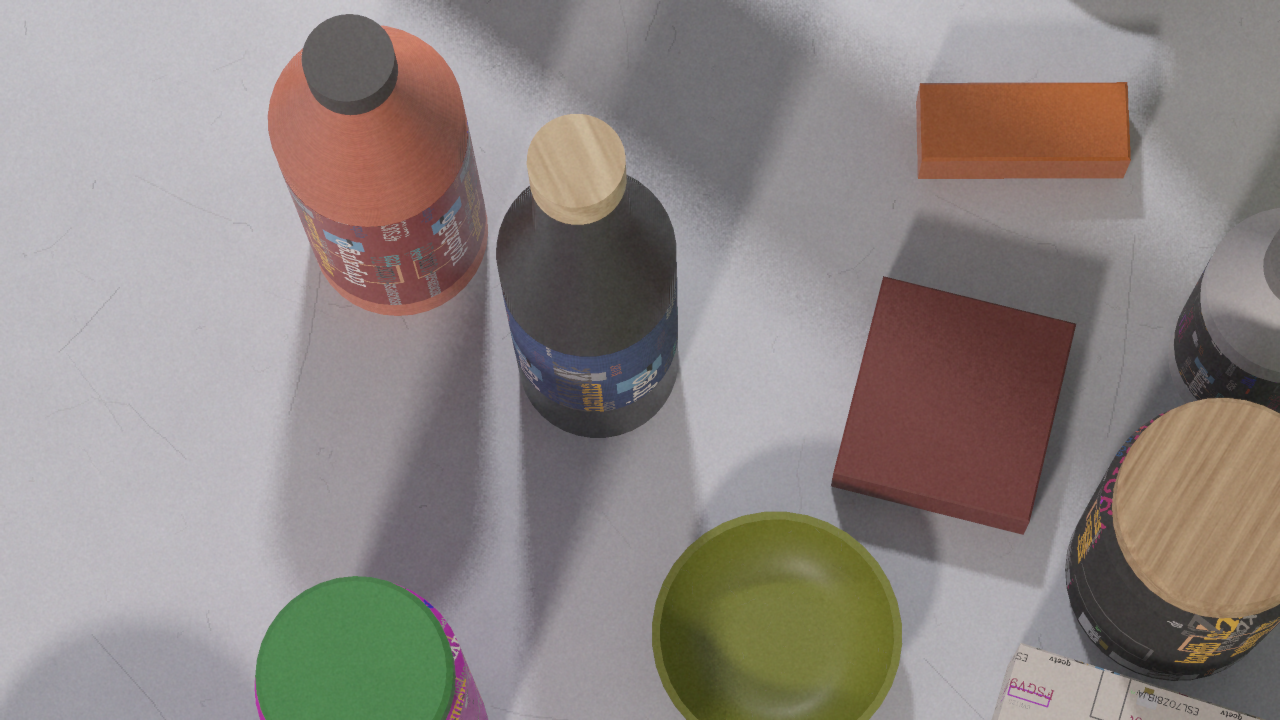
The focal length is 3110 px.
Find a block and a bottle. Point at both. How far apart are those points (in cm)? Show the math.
Block: at (1023, 130), depth ≈ 116.2 cm
Bottle: at (380, 165), depth ≈ 103.3 cm
Difference in the image plane ≈ 23.0 cm
Depth difference = 116.2 - 103.3 = 12.9 cm
Straight-line distance = √(difference in the image plane² + depth difference²) = √(23.0² + 12.9²) = 26.4 cm
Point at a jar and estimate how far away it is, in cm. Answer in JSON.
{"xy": [1183, 542], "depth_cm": 101.5}
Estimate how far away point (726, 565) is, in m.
1.133
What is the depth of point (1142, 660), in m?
1.101
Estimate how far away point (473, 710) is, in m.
1.039
